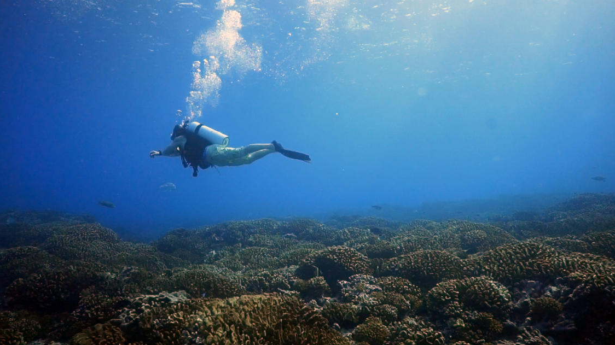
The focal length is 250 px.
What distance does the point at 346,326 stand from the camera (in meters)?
5.24

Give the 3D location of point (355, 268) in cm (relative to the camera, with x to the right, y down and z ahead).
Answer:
(142, 284, 752)

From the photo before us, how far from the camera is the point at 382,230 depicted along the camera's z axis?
593 inches

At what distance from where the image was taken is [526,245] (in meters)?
6.55

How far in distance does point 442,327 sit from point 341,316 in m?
1.96

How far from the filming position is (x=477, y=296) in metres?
5.11

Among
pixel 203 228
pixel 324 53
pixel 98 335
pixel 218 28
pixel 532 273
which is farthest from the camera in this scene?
pixel 324 53

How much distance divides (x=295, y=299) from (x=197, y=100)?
8596 centimetres

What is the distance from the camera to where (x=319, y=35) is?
41.2 metres

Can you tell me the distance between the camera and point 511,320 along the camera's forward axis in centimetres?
481

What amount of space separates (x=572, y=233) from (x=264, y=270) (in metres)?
15.7

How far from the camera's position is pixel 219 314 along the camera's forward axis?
3977 mm

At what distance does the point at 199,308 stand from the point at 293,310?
1.64m

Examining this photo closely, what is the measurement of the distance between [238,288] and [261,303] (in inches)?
96.8

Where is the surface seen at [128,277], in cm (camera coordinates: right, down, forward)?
(-508, 298, 718)

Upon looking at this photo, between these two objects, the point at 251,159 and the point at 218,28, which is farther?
the point at 218,28

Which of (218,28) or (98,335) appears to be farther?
(218,28)

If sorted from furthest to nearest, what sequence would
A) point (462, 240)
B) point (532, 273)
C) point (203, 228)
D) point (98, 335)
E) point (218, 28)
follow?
point (218, 28) → point (203, 228) → point (462, 240) → point (532, 273) → point (98, 335)

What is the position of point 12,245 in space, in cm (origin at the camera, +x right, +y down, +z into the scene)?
(-1604, 398, 1373)

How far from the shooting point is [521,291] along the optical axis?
536 centimetres

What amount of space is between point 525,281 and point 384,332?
141 inches

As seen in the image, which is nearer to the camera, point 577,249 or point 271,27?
point 577,249

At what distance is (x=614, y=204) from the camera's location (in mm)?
21054
